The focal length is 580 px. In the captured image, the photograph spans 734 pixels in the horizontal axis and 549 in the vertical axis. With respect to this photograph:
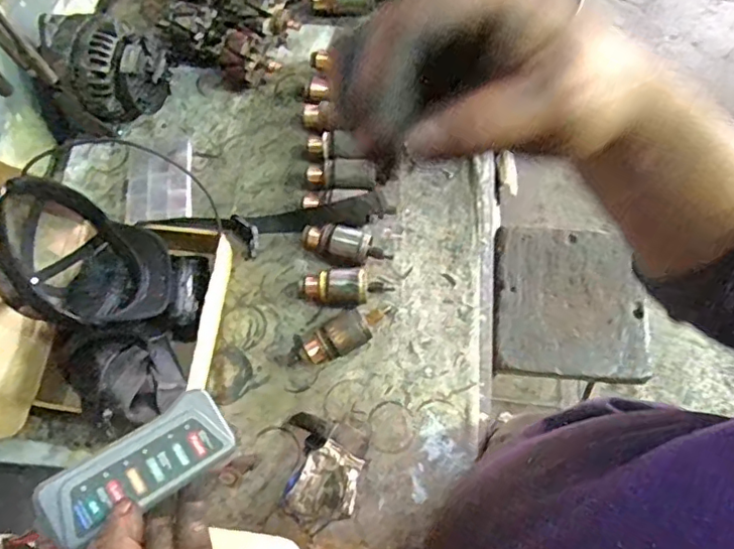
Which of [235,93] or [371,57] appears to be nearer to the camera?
[371,57]

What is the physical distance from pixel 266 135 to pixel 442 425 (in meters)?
0.55

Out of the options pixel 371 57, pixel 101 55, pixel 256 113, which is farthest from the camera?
pixel 256 113

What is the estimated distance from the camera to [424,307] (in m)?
0.86

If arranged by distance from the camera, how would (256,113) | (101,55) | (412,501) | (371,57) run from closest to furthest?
(371,57)
(412,501)
(101,55)
(256,113)

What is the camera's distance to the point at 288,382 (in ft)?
2.72

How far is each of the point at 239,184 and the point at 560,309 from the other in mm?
553

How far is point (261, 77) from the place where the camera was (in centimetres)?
99.0

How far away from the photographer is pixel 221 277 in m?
0.87

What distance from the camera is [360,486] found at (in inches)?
30.62

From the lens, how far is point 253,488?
777 millimetres

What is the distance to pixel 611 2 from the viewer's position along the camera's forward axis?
1.73 m

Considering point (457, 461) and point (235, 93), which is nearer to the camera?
point (457, 461)

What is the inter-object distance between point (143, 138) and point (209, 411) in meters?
0.74

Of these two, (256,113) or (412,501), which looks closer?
(412,501)

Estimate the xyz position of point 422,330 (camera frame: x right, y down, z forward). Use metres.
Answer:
(0.081, 0.082, 0.847)

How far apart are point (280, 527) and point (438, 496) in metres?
0.21

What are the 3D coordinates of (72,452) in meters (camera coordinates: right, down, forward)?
(-0.386, 0.234, 0.770)

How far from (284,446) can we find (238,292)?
0.24m

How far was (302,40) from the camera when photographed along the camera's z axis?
1.04 metres

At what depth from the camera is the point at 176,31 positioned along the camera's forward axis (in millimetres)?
989

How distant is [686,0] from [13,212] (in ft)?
6.14

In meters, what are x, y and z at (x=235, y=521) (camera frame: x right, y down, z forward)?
(-0.171, 0.321, 0.762)
